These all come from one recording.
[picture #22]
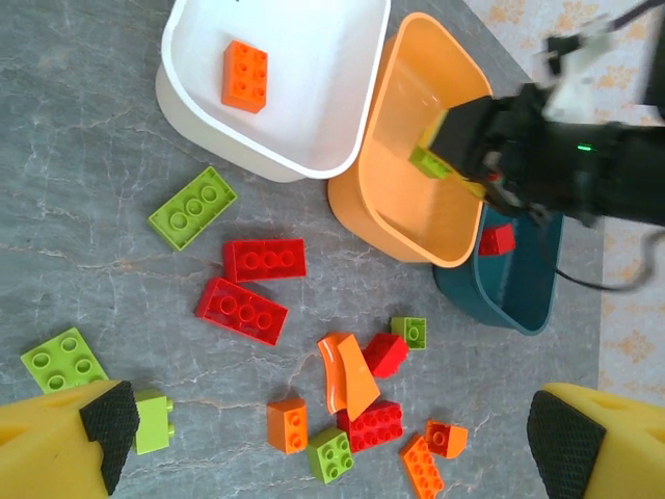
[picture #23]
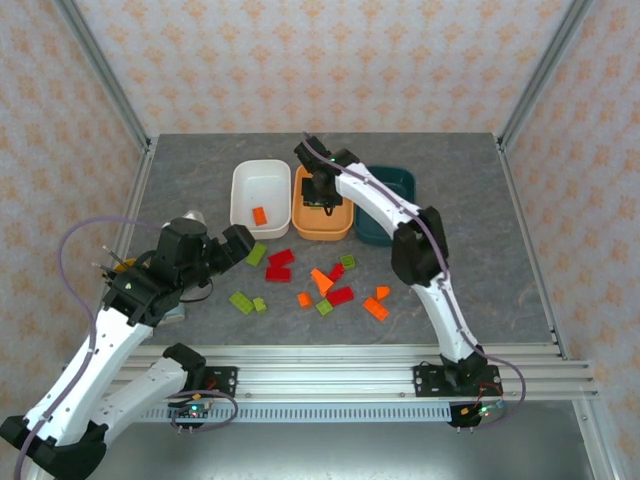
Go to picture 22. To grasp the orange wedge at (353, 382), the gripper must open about 0.04 meters.
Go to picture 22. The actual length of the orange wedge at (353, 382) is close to 0.07 meters.
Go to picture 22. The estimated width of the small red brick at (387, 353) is 0.04 meters.
